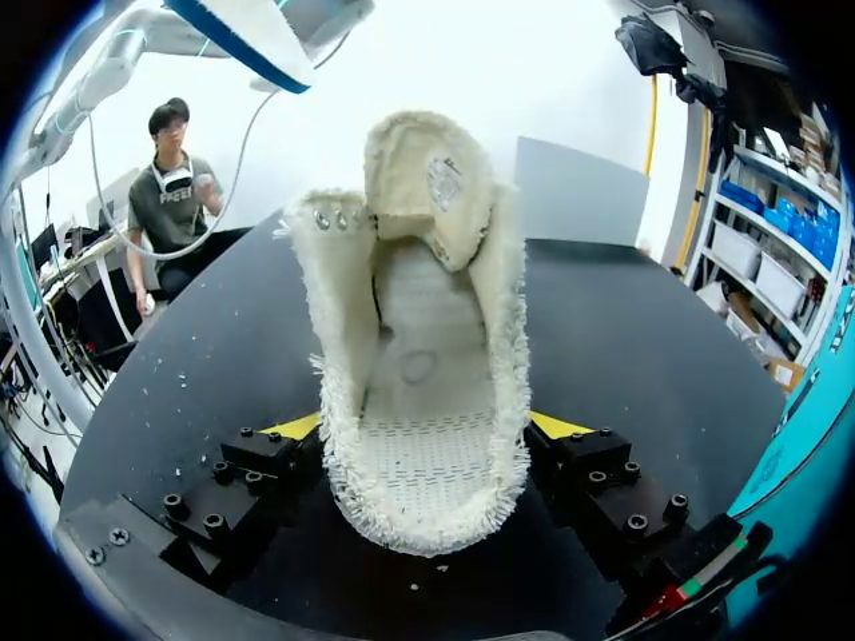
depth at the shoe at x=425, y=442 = 10.9 centimetres.
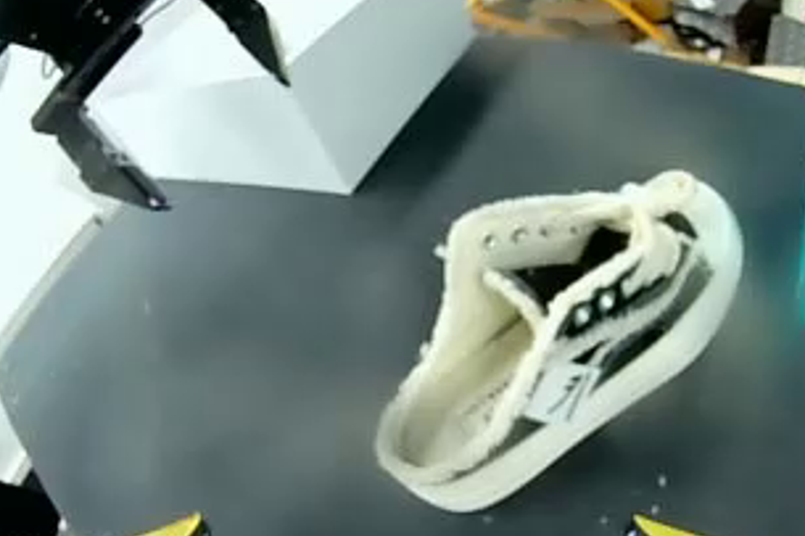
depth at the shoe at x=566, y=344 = 25.6 centimetres.
